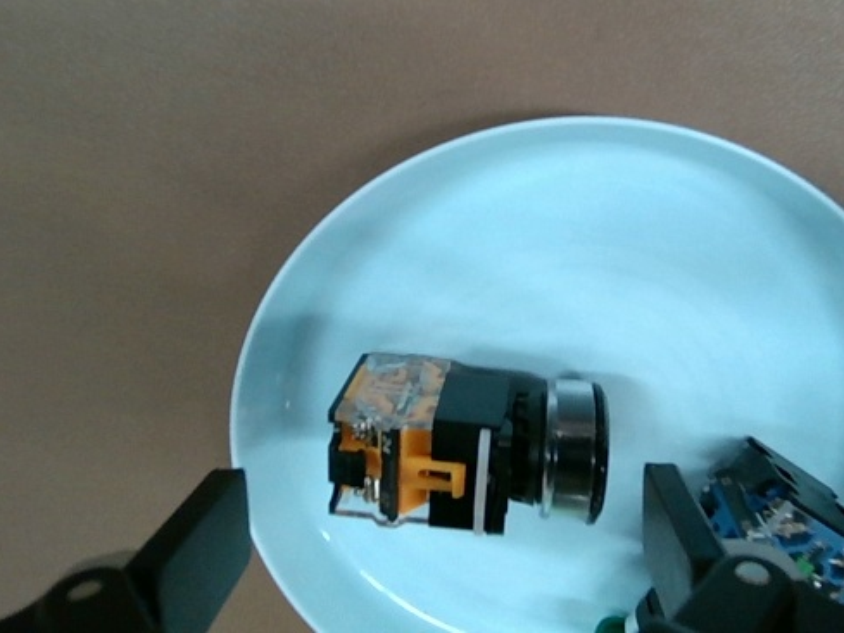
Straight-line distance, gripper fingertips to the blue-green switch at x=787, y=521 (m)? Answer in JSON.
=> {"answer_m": 0.085}
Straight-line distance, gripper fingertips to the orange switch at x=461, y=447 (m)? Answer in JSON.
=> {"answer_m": 0.015}
